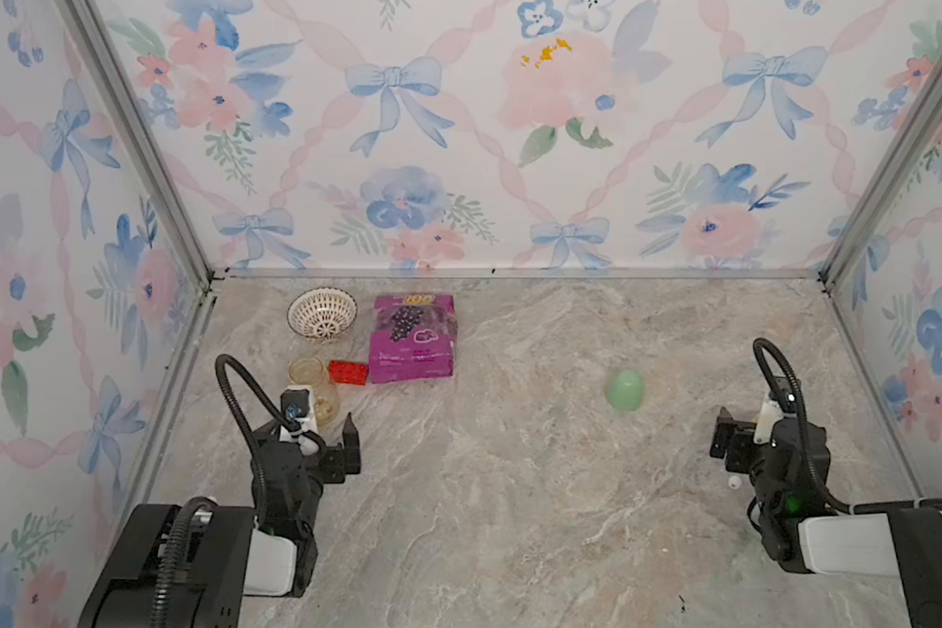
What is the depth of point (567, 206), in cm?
116.5
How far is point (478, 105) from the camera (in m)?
1.023
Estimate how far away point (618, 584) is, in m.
0.878
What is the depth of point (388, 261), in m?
1.253
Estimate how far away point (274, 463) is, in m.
0.729
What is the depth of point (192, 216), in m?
1.176
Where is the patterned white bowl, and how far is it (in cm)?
(321, 313), 115.4 cm
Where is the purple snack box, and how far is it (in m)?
(413, 336), 1.054 m
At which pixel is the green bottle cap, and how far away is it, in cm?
(625, 389), 104.4 cm
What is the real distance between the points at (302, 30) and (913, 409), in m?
1.100
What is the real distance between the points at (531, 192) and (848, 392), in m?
0.620
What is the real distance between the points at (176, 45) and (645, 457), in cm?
90.7
